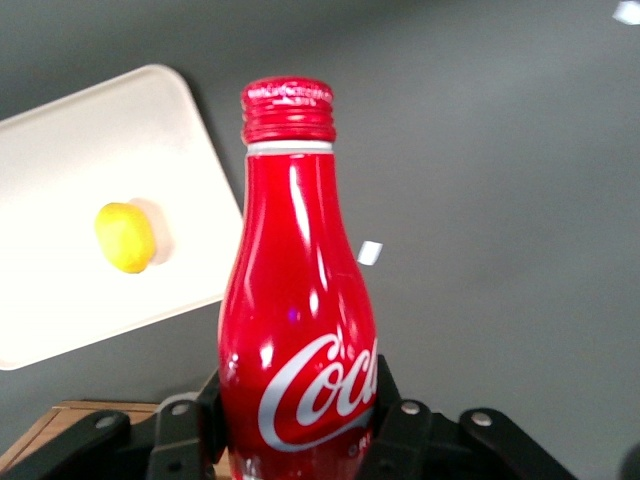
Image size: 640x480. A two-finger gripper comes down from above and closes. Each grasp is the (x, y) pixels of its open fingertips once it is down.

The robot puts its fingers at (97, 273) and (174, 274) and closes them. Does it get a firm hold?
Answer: No

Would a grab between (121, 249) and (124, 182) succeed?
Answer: No

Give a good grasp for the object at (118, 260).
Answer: [[93, 247], [172, 251]]

